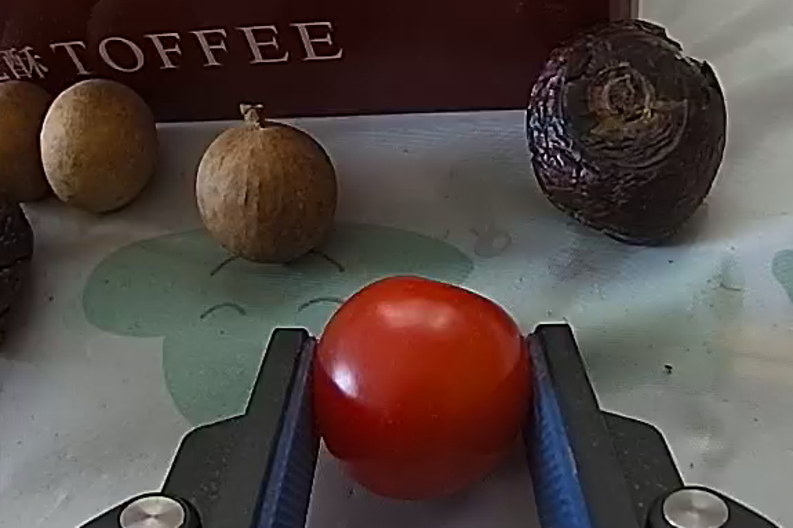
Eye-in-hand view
> Someone named the side of the brown fruit seen at (268, 193) that the red tomato seen at (421, 381) is on and got it right. Which side did they name, right or left?
Right
> Wedging a spacer between the red tomato seen at (421, 381) and the brown fruit seen at (268, 193), should it be placed just left or right of the brown fruit seen at (268, 193) in the image?
Right
